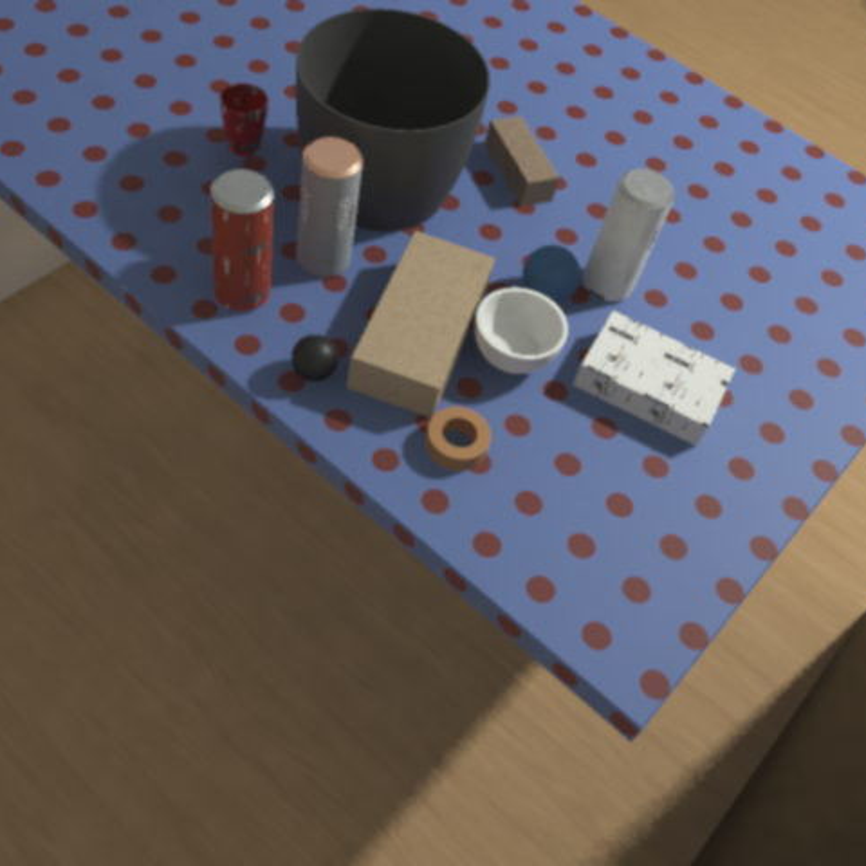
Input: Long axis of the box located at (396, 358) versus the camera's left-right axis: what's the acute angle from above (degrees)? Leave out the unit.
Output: 72
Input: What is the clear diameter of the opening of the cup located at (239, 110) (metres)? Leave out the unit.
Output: 0.05
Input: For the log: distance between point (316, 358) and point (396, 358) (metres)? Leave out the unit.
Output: 0.07
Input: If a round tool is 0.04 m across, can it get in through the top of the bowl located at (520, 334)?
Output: Yes
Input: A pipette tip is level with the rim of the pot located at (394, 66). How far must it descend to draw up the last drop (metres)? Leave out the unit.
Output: 0.14
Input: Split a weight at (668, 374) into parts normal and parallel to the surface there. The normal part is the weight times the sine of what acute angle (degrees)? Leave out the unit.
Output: 90
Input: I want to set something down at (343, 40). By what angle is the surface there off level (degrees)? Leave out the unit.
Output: 88
